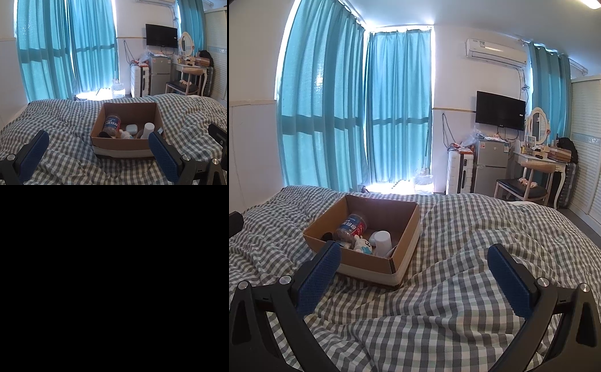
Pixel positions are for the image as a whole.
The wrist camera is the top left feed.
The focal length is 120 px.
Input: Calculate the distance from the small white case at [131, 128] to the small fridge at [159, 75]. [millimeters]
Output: 1829 millimeters or so.
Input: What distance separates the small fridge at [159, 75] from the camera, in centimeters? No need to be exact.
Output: It's 206 centimeters away.
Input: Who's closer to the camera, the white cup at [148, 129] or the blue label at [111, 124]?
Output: Pretty sure it's the white cup.
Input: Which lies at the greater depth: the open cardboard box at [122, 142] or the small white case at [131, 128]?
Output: The small white case is farther.
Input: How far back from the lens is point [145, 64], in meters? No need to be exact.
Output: Around 2.04 meters.
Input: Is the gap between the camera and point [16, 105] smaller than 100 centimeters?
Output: yes
